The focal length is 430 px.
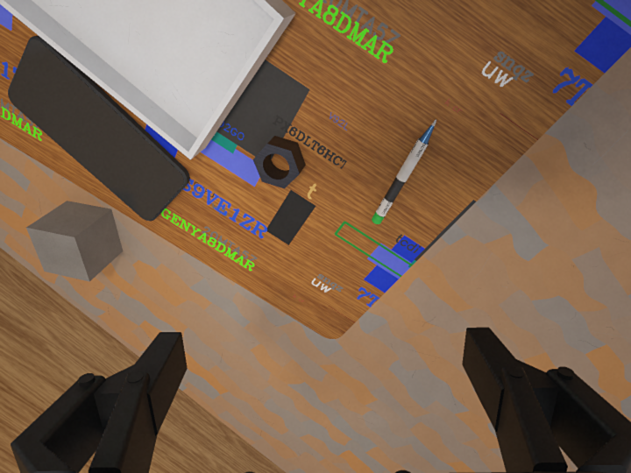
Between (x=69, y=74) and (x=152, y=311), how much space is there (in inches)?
10.13

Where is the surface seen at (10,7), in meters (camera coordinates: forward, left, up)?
(0.298, 0.211, 0.158)

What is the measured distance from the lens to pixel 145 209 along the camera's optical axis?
1.280 ft

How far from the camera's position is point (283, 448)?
1.867ft

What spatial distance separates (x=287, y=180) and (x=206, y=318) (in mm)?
215

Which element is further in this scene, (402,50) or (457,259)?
(457,259)

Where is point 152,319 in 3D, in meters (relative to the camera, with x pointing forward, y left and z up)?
(0.491, 0.185, -0.094)

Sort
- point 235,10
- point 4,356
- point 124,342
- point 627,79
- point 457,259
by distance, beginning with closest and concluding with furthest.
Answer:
point 627,79 < point 235,10 < point 457,259 < point 124,342 < point 4,356

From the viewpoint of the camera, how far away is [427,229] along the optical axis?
0.335 meters

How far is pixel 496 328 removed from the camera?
1.213 ft

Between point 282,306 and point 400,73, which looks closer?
point 400,73

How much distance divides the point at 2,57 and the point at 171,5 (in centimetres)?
17.0

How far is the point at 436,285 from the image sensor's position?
0.362 m

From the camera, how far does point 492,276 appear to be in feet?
1.125

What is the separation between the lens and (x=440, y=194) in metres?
0.316

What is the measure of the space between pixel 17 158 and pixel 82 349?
1.138ft

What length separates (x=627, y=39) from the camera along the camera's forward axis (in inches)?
9.37

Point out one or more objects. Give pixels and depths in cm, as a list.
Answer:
- pen [403, 175]: 30.7 cm
- phone [95, 130]: 35.7 cm
- nut [272, 170]: 33.4 cm
- cube [75, 240]: 37.5 cm
